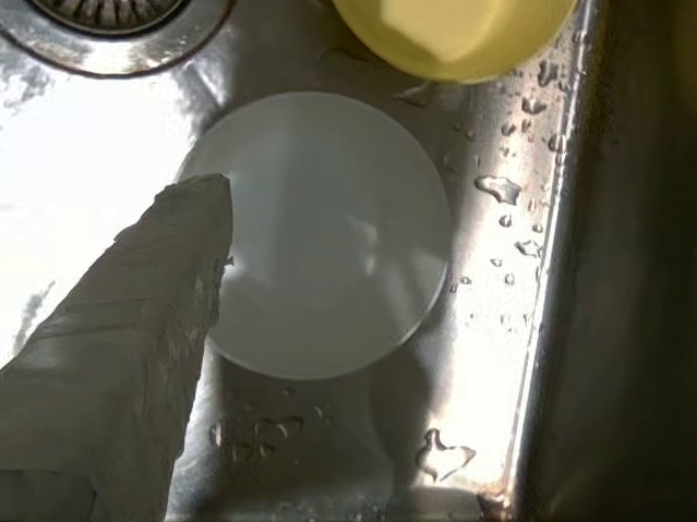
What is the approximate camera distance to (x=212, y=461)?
0.354 meters

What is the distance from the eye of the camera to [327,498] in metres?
0.365

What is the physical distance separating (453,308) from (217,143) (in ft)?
0.475

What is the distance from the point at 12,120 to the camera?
0.318m

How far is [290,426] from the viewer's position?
35.8 cm

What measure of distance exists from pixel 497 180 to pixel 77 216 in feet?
0.668

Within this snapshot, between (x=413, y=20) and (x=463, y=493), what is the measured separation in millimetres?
248

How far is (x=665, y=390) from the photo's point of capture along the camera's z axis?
0.288 meters

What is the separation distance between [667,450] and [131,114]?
27.5 centimetres

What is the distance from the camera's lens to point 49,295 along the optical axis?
329mm

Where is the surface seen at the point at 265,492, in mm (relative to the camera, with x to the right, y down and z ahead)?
(-41, 116, 359)

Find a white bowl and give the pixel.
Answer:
(333, 239)

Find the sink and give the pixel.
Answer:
(667, 292)

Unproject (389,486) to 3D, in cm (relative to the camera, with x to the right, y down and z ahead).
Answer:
(2.2, 11.9, 37.2)

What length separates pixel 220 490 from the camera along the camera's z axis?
1.167ft

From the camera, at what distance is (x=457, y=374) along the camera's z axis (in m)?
0.373
